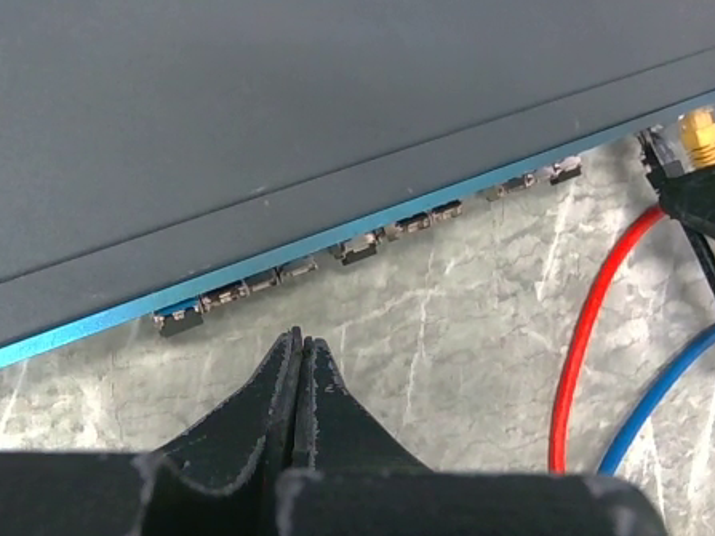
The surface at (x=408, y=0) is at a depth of 0.207 metres.
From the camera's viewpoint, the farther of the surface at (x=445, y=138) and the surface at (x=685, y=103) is the surface at (x=685, y=103).
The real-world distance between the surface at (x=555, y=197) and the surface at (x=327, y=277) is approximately 0.111 metres.
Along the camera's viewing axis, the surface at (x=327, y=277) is 0.233 metres out.
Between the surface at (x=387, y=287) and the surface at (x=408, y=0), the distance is 0.101 metres.
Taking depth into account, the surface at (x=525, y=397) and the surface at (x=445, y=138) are 0.116 metres apart.
